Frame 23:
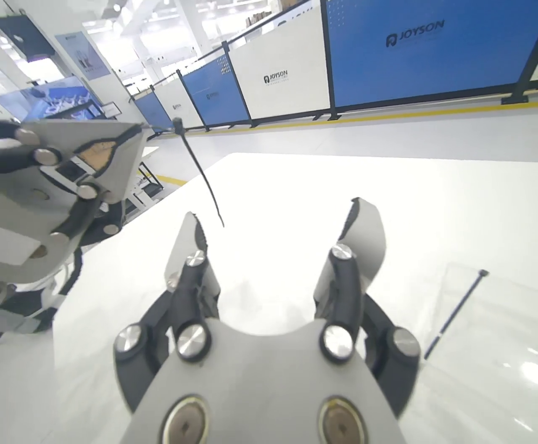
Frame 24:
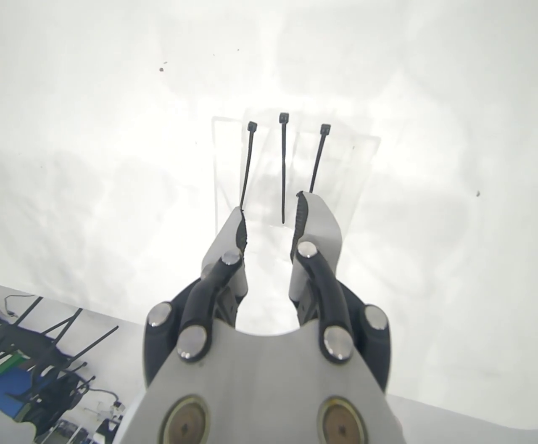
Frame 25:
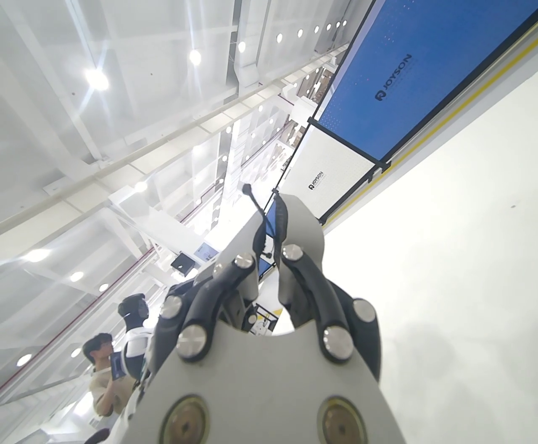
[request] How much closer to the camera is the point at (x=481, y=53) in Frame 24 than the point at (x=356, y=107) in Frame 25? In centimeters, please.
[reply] 188.3
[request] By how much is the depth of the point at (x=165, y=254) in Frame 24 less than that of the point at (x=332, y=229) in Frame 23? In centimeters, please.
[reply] 6.0
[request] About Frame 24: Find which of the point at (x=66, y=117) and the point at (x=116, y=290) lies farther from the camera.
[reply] point at (x=116, y=290)
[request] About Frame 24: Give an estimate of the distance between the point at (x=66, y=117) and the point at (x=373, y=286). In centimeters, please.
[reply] 33.2
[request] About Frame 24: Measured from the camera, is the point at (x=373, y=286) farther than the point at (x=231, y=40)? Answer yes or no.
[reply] yes
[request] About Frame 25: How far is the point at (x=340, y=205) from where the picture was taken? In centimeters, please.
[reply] 278.5
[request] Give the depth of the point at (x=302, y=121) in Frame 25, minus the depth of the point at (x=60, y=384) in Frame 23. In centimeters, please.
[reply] 854.2
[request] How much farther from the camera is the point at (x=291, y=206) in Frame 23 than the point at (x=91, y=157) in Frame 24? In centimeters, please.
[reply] 17.2
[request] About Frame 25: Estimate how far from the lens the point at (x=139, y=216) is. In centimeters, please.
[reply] 604.9
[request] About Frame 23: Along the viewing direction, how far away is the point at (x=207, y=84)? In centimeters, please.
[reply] 286.7
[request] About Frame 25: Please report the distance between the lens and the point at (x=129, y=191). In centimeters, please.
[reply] 562.7
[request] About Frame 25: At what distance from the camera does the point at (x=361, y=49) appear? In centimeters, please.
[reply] 170.0
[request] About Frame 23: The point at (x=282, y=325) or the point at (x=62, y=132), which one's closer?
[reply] point at (x=62, y=132)
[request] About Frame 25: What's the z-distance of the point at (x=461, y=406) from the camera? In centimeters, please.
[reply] 13.4
